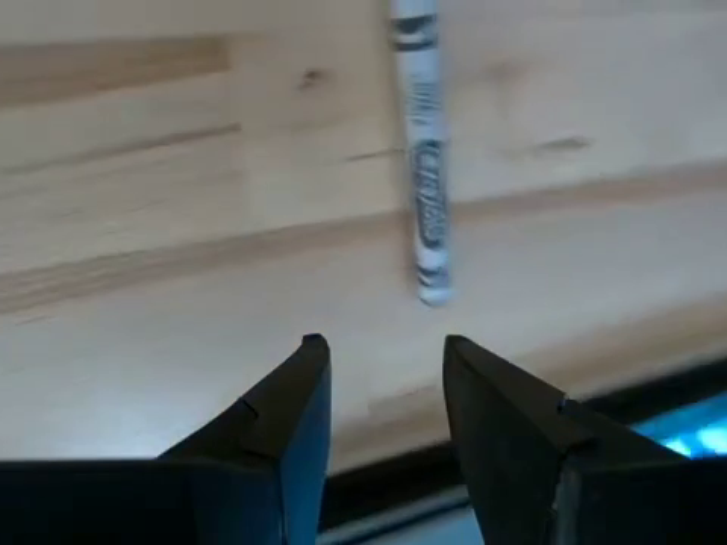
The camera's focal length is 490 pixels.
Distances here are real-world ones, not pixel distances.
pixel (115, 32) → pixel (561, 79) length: 10 cm
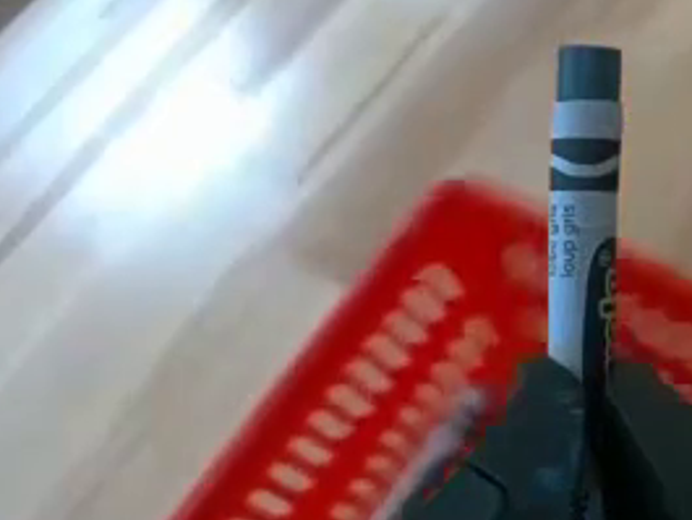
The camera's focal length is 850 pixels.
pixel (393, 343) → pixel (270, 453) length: 4 cm
